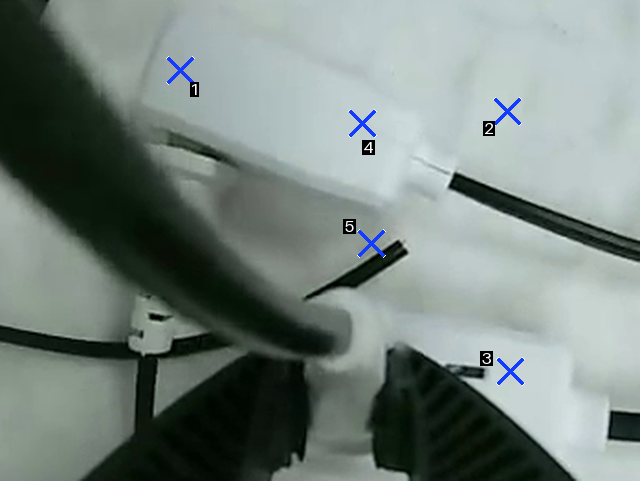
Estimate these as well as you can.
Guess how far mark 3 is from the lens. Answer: 14.8cm.
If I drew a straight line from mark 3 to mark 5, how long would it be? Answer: 3.6cm.
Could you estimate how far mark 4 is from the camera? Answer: 13.7cm.
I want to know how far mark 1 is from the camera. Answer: 14.2cm.
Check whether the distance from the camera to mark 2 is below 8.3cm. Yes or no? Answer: No.
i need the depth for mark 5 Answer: 16.1cm.
